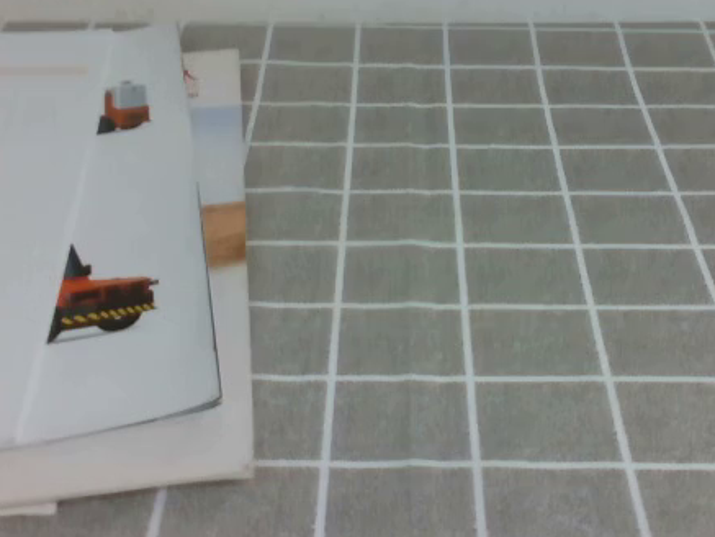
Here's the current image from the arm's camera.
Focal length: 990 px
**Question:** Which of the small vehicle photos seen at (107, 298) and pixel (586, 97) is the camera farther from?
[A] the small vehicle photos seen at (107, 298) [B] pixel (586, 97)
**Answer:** [B]

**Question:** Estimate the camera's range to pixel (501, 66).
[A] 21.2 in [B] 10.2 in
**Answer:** [A]

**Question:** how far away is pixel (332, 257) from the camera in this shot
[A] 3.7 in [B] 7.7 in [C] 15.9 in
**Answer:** [C]

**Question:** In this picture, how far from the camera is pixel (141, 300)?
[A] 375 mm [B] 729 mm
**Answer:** [A]

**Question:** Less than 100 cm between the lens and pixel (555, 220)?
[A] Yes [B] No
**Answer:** [A]

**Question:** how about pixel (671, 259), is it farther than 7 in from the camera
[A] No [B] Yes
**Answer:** [B]

